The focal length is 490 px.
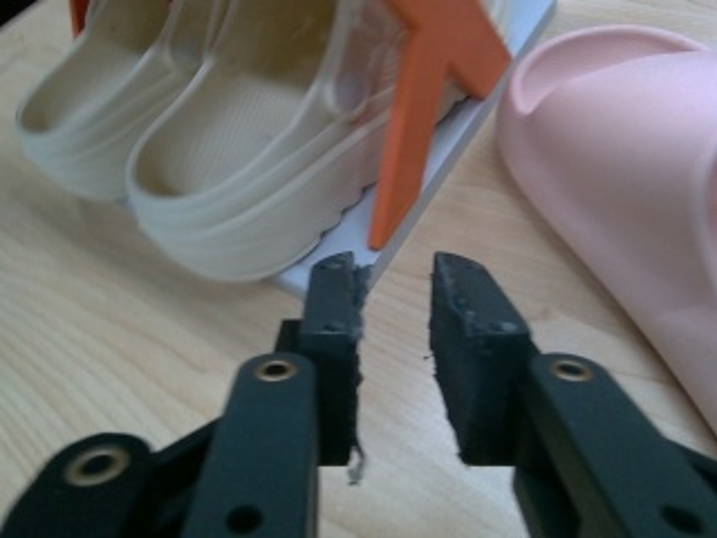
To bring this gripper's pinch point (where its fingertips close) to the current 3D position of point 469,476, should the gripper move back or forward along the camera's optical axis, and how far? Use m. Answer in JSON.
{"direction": "forward", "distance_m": 0.062}

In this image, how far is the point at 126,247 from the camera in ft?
0.91

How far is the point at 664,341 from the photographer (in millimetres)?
171

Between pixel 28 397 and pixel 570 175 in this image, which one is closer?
pixel 570 175

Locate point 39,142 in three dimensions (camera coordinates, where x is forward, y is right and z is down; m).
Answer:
(0.247, -0.164, -0.065)

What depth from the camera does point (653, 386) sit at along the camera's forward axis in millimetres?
177

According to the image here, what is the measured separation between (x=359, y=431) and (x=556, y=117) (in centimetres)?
14.7

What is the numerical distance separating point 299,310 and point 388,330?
4.4 centimetres

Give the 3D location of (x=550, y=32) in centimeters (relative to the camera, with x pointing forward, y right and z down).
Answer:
(29.8, 11.8, -14.5)

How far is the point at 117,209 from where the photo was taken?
0.30 m

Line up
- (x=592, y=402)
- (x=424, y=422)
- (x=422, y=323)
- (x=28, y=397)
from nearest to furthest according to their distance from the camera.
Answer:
(x=592, y=402), (x=424, y=422), (x=422, y=323), (x=28, y=397)

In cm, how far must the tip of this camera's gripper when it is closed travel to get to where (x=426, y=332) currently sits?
10.0

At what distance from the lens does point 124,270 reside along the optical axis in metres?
0.27

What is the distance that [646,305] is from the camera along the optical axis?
0.17 metres

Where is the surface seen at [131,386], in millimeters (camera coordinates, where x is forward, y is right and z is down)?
(226, -106, 55)

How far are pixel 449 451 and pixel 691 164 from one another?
122mm

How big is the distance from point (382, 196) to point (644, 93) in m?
0.10

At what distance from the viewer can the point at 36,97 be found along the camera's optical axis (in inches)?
10.78

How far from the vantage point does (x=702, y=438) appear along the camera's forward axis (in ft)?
0.54

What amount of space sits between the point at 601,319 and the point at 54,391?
0.25 m

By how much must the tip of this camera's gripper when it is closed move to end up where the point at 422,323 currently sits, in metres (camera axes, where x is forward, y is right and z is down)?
(0.098, 0.019, 0.017)

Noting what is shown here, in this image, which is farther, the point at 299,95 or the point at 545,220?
the point at 299,95

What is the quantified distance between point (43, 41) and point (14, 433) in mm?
396

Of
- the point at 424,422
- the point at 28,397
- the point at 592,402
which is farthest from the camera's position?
the point at 28,397

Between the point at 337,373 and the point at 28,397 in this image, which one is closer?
the point at 337,373

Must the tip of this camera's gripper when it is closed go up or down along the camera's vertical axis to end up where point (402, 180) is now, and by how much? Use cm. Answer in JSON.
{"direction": "up", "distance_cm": 4.5}

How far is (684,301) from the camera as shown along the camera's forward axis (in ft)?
0.52
